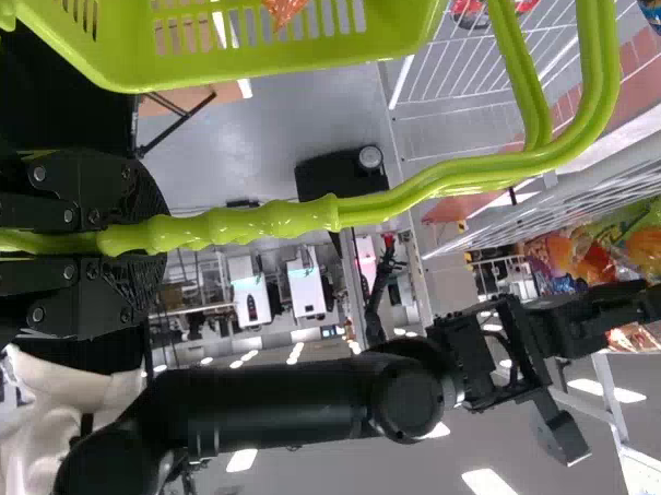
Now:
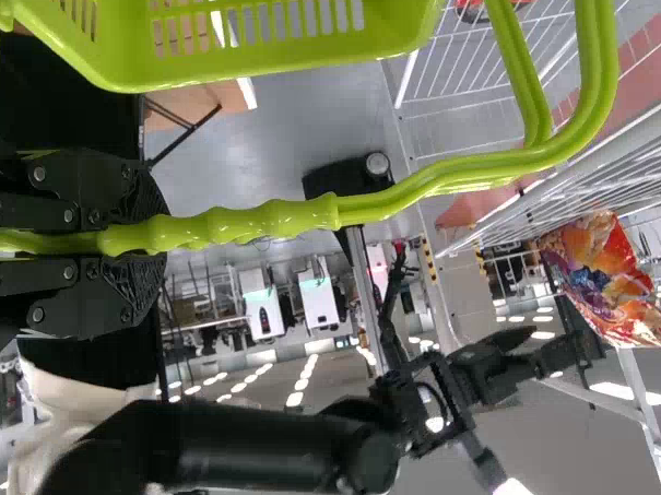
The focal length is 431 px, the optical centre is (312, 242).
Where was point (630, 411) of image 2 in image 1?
[601, 412]
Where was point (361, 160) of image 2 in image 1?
[354, 153]
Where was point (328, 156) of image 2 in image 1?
[321, 148]
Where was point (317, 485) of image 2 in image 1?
moved
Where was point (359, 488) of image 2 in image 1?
moved
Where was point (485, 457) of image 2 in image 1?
moved
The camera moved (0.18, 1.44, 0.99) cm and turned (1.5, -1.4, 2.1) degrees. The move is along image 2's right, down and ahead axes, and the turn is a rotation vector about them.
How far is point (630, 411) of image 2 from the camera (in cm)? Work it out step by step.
Match in image 1: (601, 412)
Lens distortion: small
Without the rotation = (601, 412) rotated by (-1.5, 1.4, -2.1) degrees = (626, 417)
Parallax in y = 417 - 411 = 6 px, too small to triangulate
Depth: about 63.0 cm
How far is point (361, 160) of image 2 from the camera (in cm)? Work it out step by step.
Match in image 1: (354, 153)
Lens distortion: small
Without the rotation = (354, 153) rotated by (-1.5, 1.4, -2.1) degrees = (361, 163)
Parallax in y = 163 - 160 = 3 px, too small to triangulate
Depth: about 267.4 cm
